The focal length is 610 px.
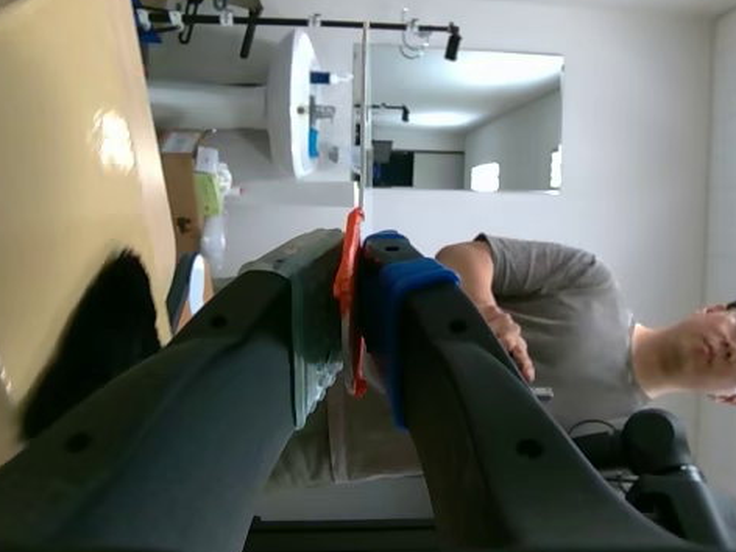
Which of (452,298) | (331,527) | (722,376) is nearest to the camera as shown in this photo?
(452,298)

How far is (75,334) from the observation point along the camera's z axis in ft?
0.55

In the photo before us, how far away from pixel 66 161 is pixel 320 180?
224.5 centimetres

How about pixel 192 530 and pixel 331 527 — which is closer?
pixel 192 530

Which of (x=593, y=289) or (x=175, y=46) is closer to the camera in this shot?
(x=593, y=289)

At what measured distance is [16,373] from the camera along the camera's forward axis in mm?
143

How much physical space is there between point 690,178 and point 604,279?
174.0 cm

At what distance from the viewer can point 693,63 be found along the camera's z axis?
2.39 meters

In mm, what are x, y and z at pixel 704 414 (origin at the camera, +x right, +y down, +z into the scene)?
(1438, 594, 2539)

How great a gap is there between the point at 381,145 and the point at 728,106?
143.9cm

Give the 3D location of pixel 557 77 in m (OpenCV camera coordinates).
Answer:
(0.785, -0.824, 2.432)

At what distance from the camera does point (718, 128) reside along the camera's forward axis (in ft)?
7.81

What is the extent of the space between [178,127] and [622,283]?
188.4cm

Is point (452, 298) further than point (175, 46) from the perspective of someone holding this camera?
No

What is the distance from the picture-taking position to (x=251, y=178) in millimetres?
2351

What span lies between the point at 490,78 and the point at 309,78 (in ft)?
2.52

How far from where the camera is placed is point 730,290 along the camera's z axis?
7.672 feet

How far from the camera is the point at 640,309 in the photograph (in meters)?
2.54

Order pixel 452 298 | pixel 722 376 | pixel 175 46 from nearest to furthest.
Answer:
pixel 452 298
pixel 722 376
pixel 175 46

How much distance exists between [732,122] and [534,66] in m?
0.82

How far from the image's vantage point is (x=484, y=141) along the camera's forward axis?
2623mm

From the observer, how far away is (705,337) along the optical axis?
0.98 meters

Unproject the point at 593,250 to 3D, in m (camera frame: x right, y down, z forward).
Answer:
(0.950, -0.107, 2.511)
